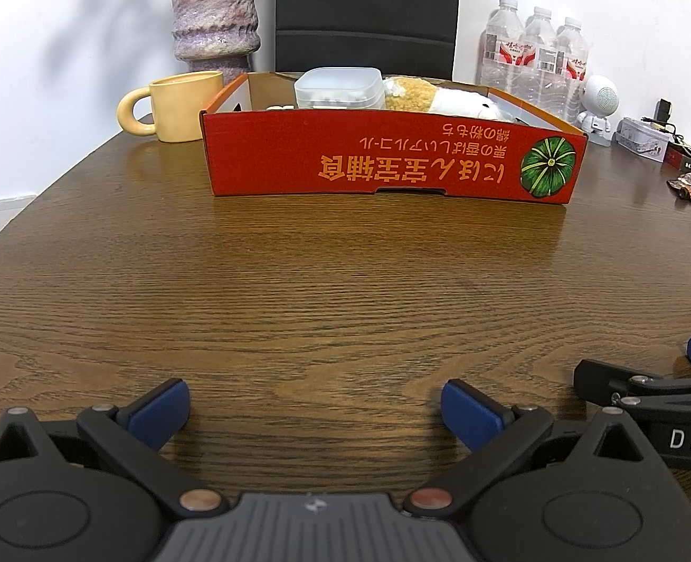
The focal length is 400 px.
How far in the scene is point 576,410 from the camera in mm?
151

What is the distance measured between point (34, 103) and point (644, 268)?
990 millimetres

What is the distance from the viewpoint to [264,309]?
19.8 cm

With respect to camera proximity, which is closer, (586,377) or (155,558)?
(155,558)

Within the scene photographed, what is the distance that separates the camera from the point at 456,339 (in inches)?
7.40

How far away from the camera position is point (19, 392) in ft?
0.449

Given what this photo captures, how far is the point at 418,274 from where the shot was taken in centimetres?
22.9

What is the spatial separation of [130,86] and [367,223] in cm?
59.6

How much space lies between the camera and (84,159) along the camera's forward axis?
15.68 inches

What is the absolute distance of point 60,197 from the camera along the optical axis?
0.311 meters

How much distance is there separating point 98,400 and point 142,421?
67 mm

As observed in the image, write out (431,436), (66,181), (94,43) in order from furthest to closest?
(94,43) > (66,181) > (431,436)

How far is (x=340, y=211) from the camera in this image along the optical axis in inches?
11.33

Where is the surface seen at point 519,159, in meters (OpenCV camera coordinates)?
(0.147, -0.102, 0.300)

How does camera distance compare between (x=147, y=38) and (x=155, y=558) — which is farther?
(x=147, y=38)

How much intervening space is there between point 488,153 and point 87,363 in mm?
313

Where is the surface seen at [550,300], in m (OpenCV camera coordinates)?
(0.125, 0.011, 0.217)

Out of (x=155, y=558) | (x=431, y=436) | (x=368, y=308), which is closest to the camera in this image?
(x=155, y=558)

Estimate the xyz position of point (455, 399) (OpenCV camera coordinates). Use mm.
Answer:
(39, 41, 129)

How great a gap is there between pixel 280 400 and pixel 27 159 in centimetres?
86.9

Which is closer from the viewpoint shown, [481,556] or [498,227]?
[481,556]

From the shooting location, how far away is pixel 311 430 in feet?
0.474

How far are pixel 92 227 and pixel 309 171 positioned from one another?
0.179 meters
